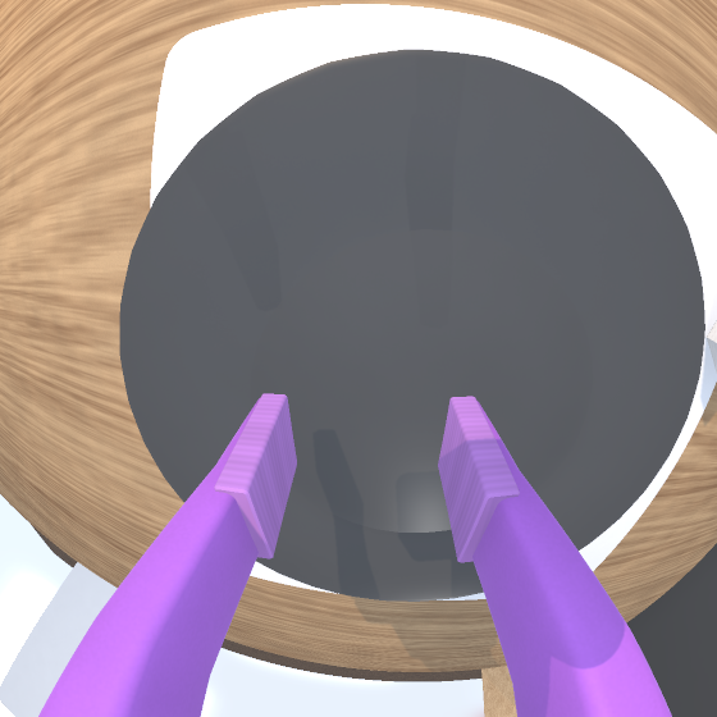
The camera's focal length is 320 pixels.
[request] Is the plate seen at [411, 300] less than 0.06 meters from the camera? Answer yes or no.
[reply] no
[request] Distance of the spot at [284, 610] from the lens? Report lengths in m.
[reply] The depth is 0.22 meters.
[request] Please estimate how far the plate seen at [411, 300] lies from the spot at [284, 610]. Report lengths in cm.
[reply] Close to 29 centimeters.
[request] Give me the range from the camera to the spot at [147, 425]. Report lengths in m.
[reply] It's roughly 0.11 meters from the lens.
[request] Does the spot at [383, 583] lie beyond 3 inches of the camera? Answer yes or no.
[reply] yes
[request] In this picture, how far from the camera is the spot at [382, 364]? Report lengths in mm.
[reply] The spot at [382, 364] sits about 107 millimeters away.
